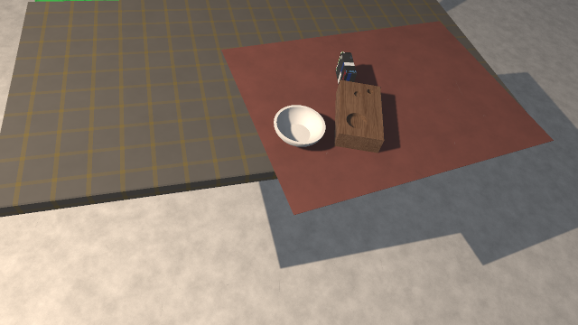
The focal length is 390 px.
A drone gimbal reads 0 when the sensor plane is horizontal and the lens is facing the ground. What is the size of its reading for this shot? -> 37 deg
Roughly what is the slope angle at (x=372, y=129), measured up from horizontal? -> 0 deg
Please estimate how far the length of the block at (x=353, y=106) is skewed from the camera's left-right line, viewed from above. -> 85 deg
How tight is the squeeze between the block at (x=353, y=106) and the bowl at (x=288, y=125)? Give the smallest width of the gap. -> 2.4 cm
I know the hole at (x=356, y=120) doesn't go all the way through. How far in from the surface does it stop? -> 0.9 cm
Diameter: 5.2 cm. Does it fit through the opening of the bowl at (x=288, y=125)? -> yep
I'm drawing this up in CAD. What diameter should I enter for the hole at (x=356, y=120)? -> 4.0 cm
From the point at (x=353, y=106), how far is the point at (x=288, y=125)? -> 13.0 cm
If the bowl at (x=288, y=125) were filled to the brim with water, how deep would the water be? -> 2.7 cm
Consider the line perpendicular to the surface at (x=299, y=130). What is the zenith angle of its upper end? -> 0 deg
